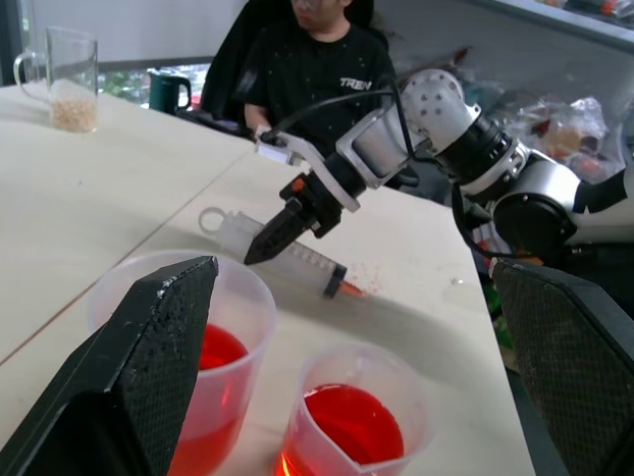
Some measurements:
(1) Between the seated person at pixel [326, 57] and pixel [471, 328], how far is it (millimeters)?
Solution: 883
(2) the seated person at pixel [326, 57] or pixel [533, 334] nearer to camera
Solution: pixel [533, 334]
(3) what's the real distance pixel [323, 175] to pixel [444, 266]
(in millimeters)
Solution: 252
